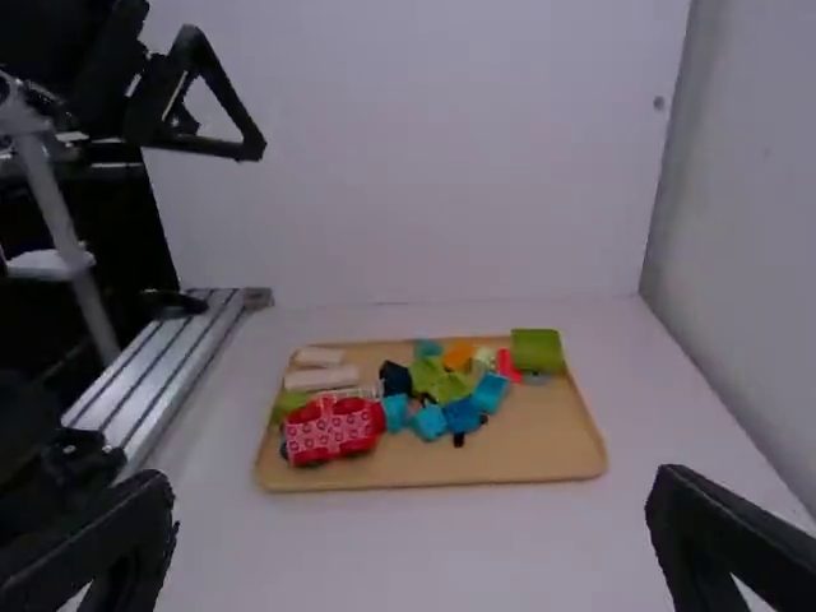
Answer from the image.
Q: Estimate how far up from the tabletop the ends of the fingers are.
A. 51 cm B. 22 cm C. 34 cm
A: C
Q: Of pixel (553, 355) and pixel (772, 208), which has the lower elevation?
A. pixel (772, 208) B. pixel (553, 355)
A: B
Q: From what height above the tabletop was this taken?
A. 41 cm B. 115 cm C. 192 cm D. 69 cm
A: A
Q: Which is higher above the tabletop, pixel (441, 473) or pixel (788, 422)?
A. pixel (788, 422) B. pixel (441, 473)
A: A
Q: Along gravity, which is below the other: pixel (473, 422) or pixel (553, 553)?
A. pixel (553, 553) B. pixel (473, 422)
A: A
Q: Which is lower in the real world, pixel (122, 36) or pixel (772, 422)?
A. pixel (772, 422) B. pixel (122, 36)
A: A
